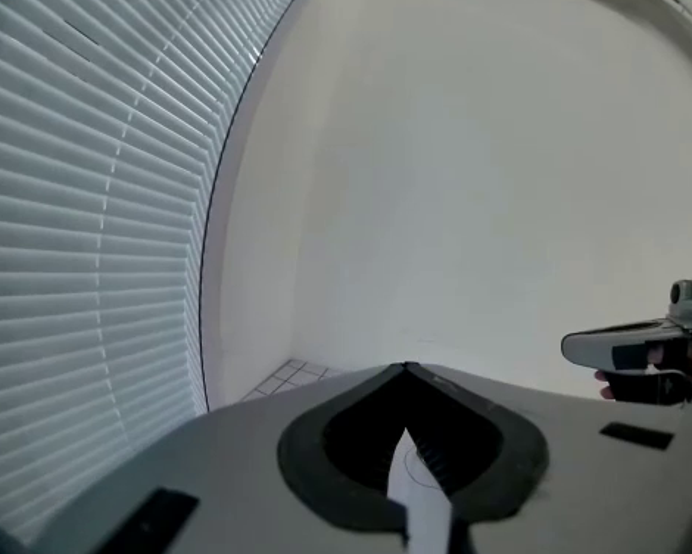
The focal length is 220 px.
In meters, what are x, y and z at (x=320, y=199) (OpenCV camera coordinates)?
(-0.074, -0.207, 0.588)

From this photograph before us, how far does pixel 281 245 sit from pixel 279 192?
0.406ft

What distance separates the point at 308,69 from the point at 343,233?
1.431 feet

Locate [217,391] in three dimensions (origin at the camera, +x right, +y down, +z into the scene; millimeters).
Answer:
(-244, 209, 381)

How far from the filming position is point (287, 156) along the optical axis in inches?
18.87

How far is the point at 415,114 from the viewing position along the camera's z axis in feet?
1.62

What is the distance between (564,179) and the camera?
1.254ft

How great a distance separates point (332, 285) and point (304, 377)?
24.7 centimetres

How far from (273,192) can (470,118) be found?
1.785 feet

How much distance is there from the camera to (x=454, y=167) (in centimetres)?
47.8

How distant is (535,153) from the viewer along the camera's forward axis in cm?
40.4

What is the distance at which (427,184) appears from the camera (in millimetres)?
503

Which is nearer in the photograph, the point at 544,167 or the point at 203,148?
the point at 203,148

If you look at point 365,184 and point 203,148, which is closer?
point 203,148

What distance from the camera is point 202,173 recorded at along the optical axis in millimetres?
326

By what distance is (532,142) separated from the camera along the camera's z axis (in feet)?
1.32

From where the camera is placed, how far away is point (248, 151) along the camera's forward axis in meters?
0.37

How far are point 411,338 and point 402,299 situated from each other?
0.338ft

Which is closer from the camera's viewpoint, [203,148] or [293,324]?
[203,148]

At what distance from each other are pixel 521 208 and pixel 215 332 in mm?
724

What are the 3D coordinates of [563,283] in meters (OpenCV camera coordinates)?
(0.561, 0.030, 0.410)
